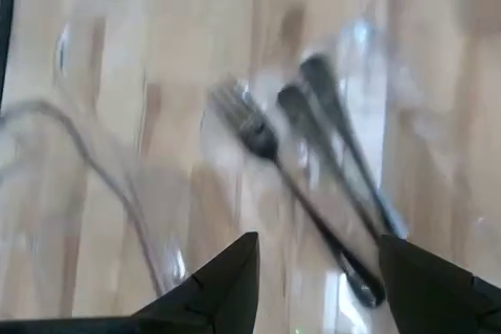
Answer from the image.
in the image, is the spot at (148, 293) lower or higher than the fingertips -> lower
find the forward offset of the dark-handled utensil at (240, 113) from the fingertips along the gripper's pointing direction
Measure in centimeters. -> 14.5 centimeters
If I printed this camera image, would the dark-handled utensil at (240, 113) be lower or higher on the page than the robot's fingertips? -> higher
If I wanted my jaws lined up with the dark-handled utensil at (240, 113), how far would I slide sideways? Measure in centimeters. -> 5.0 centimeters to the left
